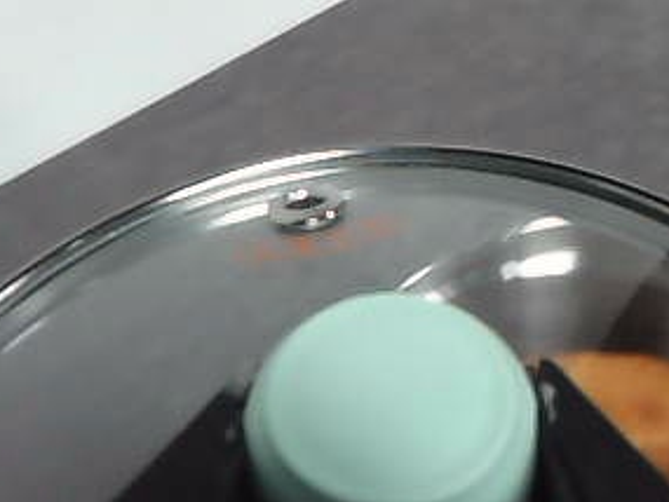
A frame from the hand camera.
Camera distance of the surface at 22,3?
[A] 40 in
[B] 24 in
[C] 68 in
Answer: [B] 24 in
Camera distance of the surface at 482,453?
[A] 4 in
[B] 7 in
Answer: [A] 4 in
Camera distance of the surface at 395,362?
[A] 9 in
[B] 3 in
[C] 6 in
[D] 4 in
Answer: [D] 4 in
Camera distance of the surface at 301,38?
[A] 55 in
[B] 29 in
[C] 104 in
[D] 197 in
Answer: [B] 29 in
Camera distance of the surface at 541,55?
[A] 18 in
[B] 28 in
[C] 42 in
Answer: [B] 28 in
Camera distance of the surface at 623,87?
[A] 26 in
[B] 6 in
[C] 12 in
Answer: [A] 26 in
